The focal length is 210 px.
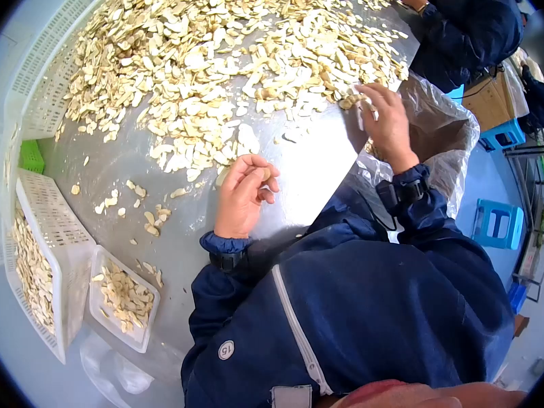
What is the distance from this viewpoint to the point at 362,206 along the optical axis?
0.447 m

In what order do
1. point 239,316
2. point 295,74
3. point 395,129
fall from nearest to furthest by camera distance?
point 239,316 < point 395,129 < point 295,74

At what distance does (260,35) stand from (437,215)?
1.688ft

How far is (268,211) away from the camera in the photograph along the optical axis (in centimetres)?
38.6

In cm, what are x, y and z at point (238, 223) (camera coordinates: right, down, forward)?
(-5.1, 2.9, 31.6)

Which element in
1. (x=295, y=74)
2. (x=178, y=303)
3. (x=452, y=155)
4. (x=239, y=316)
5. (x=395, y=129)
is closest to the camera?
(x=239, y=316)

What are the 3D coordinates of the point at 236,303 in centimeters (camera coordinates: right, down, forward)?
(-5.3, 14.8, 28.3)

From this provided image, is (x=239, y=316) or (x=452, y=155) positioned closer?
(x=239, y=316)

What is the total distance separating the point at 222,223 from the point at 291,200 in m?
0.134

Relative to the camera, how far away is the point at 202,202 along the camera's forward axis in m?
0.382

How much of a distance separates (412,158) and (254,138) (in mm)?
292

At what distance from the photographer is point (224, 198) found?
12.18 inches

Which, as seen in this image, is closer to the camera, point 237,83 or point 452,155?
point 237,83

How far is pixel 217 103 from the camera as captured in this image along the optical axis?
0.352 meters

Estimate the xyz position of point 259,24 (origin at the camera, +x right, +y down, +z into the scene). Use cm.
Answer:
(-3.1, -40.5, 34.3)

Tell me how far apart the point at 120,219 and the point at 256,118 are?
366 millimetres

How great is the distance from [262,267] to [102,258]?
1.314ft

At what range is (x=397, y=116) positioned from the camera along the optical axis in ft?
0.941

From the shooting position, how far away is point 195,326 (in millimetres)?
317

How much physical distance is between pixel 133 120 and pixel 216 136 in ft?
0.695

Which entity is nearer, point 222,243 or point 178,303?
point 222,243

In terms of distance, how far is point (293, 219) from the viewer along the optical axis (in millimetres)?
385

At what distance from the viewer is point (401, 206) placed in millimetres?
337
